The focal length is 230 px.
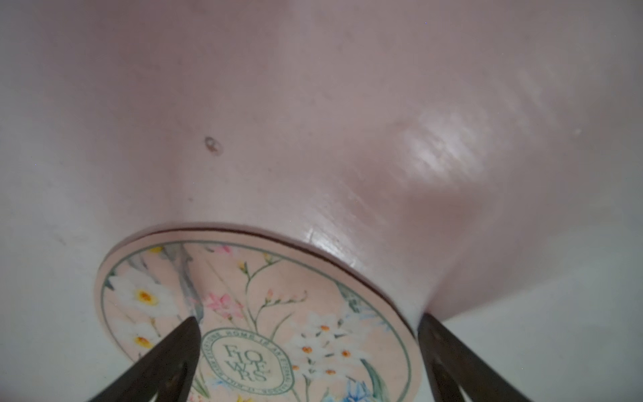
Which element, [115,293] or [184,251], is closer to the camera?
[184,251]

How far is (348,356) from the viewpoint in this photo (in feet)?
0.381

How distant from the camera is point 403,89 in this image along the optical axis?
59mm

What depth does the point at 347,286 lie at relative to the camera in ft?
0.309

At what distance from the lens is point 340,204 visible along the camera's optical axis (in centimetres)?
7.7

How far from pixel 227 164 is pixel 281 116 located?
0.082 feet

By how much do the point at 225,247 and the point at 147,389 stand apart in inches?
1.78

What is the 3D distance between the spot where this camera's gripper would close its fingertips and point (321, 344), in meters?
0.026

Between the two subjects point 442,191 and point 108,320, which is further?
point 108,320

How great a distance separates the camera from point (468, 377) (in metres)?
0.067

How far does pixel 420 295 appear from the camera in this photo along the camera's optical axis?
0.299ft

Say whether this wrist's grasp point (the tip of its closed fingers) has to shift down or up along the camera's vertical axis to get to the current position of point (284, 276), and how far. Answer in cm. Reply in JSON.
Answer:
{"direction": "up", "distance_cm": 2.1}

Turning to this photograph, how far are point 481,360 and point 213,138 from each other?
0.351 feet

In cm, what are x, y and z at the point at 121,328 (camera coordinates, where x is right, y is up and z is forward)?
(-11.9, -7.4, 13.9)

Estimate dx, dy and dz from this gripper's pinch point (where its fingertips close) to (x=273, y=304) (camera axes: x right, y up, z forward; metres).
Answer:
(-0.019, 0.005, 0.011)

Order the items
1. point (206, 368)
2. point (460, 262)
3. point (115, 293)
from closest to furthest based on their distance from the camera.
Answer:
1. point (460, 262)
2. point (115, 293)
3. point (206, 368)

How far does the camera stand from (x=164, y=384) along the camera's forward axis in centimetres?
7.3

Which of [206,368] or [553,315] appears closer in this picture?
[553,315]

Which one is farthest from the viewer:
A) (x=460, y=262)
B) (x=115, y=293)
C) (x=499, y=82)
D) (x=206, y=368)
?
(x=206, y=368)

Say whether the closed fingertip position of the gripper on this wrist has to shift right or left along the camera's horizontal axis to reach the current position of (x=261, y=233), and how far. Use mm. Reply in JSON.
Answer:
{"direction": "left", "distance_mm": 21}

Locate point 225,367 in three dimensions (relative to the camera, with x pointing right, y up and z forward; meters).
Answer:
(-0.055, -0.098, 0.141)

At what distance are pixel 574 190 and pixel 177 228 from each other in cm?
13.5

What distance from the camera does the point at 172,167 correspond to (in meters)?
0.081

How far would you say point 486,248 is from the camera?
7.6 cm

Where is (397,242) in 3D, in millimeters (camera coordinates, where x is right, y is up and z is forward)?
(30, -14, 81)

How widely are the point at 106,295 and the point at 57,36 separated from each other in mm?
119

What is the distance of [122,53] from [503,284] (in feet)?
0.471
